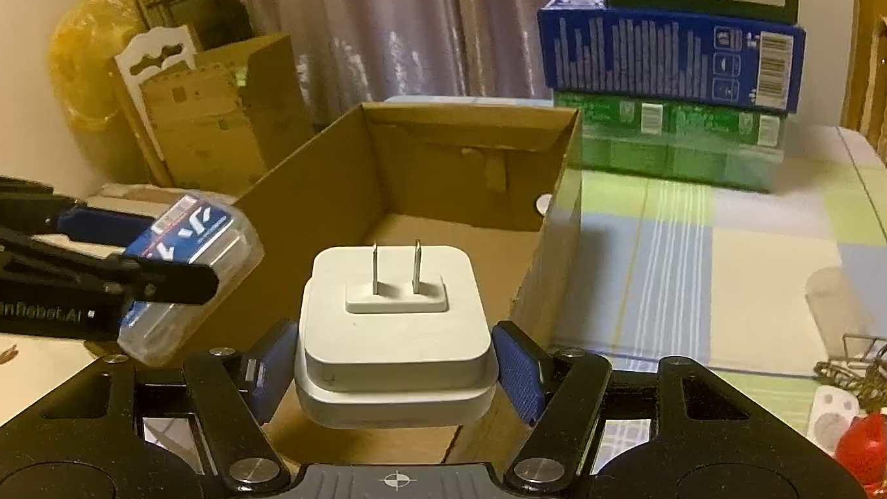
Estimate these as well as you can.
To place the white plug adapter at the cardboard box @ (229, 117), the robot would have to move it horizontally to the left in the image.
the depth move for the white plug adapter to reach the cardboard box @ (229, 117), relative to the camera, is farther
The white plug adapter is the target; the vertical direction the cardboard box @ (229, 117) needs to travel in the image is down.
